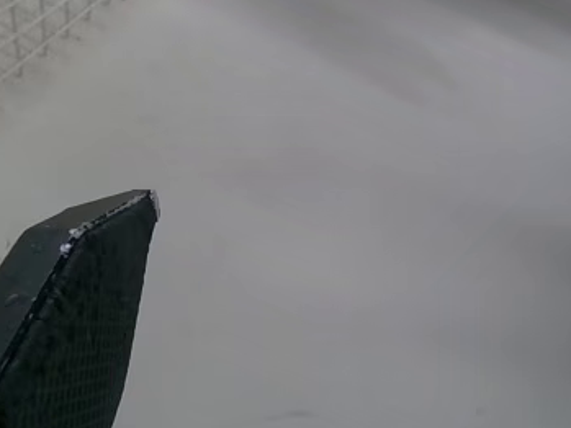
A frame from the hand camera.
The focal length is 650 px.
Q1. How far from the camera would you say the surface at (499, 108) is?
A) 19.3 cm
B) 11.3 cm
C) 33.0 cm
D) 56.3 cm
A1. C) 33.0 cm

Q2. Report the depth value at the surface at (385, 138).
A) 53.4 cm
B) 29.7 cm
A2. B) 29.7 cm

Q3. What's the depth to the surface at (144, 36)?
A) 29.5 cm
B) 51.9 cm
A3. A) 29.5 cm

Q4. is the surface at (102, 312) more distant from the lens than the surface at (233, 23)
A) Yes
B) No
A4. B) No

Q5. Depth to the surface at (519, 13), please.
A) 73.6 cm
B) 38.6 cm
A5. B) 38.6 cm

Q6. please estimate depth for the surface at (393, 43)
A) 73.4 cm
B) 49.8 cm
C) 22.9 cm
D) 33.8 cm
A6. D) 33.8 cm

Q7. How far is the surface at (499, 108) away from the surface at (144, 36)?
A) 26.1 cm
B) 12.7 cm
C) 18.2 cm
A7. C) 18.2 cm

